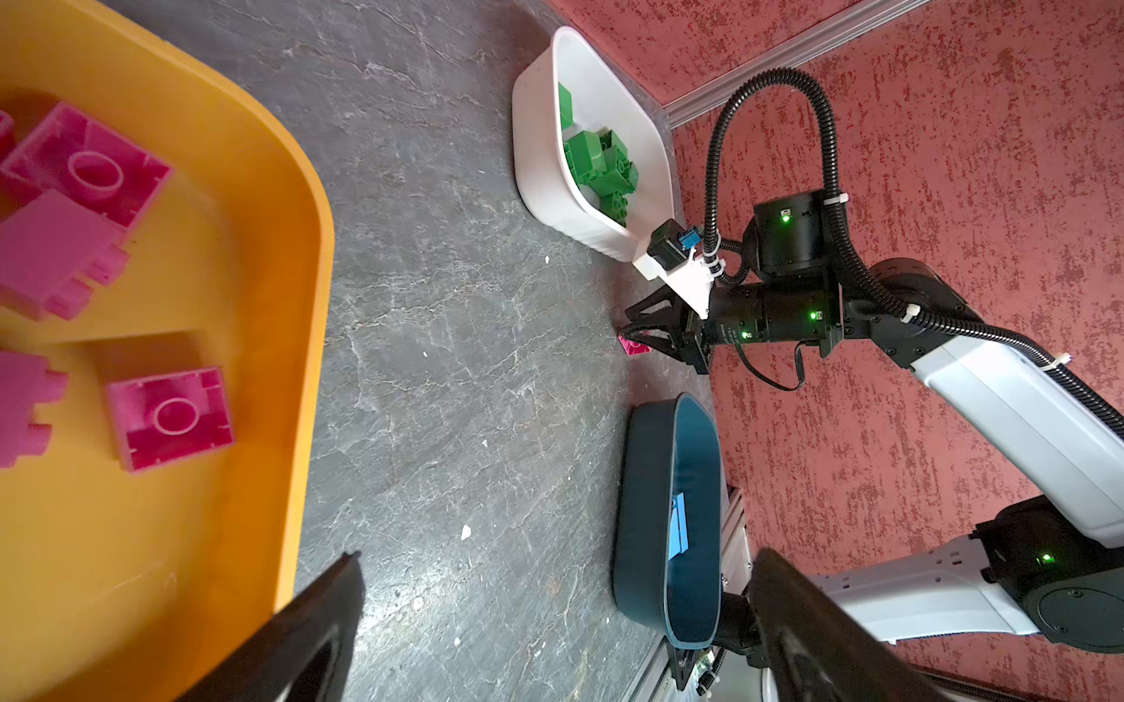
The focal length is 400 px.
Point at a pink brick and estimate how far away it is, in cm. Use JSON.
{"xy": [170, 413], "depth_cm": 15.5}
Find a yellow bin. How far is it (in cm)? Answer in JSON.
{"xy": [150, 564], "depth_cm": 15.6}
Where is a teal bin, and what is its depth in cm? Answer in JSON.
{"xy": [665, 561], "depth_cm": 37.6}
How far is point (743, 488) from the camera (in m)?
0.815
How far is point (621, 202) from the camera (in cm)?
48.9
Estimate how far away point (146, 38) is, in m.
0.129
